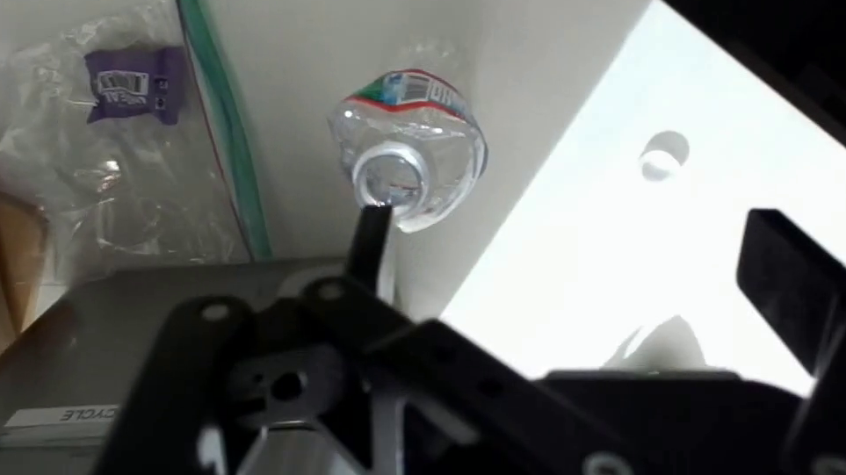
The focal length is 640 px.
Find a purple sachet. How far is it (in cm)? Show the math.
Position in the image: (139, 77)
Edge pixels: (135, 49), (137, 115)
Size in pixels = sqrt((137 - 135)^2 + (115 - 49)^2) = 66 px
Real size: about 4.0 cm
Depth = focal length * real size / size in pixels = 640 * 4.0 / 66 = 38.8 cm
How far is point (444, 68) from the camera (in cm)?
41.3
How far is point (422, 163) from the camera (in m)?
0.251
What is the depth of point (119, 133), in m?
0.417
